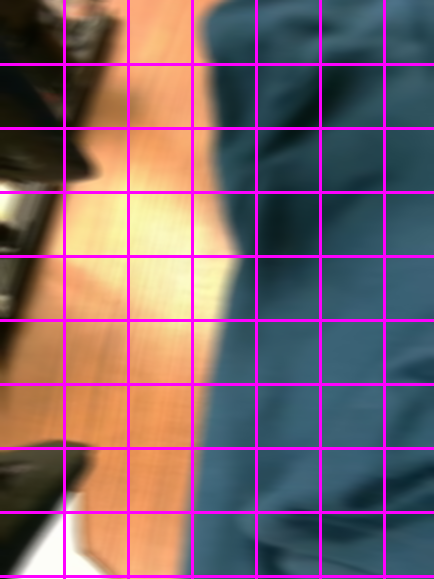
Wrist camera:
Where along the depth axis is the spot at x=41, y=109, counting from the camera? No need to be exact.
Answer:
7 centimetres.
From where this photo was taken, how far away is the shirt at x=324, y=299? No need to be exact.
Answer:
Somewhere near 25 centimetres.
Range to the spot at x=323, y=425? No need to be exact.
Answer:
22 centimetres or so.
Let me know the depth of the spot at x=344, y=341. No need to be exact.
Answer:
Estimated at 24 centimetres.
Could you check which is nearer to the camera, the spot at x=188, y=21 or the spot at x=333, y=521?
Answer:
The nearer one is the spot at x=333, y=521.
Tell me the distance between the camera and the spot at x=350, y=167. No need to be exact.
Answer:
The camera is 28 centimetres from the spot at x=350, y=167.
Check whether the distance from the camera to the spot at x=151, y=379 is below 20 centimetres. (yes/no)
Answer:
No
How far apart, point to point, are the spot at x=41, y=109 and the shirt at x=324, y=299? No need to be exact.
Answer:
~21 centimetres
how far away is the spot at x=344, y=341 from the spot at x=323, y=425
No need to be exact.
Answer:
Looks like 5 centimetres.
